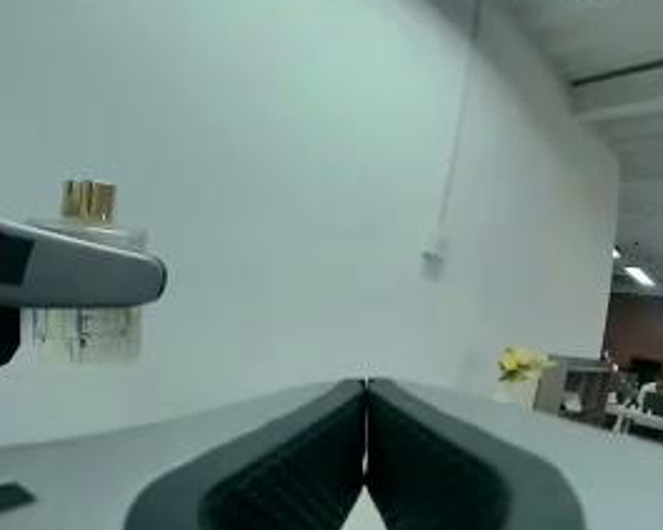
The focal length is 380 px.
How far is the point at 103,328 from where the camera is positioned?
168 mm

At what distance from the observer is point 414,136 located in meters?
1.126

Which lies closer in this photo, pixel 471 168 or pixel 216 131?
pixel 216 131

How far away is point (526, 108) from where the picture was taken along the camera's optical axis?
1508 millimetres

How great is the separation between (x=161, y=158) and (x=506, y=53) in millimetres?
1496

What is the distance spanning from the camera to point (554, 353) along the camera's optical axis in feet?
6.110

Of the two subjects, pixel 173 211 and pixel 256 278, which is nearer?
pixel 173 211

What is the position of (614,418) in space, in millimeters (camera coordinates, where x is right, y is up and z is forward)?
(3377, -2041, 3909)

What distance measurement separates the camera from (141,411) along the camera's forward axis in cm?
77.8

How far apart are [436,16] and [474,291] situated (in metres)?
1.039

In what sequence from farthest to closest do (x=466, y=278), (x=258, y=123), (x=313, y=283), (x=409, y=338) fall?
1. (x=466, y=278)
2. (x=409, y=338)
3. (x=313, y=283)
4. (x=258, y=123)

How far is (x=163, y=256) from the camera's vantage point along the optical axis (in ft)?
2.530

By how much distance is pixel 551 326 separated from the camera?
179.8cm

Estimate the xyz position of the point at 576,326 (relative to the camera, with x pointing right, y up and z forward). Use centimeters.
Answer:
(143.3, -41.2, 200.8)

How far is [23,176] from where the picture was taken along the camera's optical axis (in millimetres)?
600

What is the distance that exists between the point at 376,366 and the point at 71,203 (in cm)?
105.9

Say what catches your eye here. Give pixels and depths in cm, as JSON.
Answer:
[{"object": "bottle", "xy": [86, 331], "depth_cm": 16.2}]

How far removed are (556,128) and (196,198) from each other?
6.003 ft
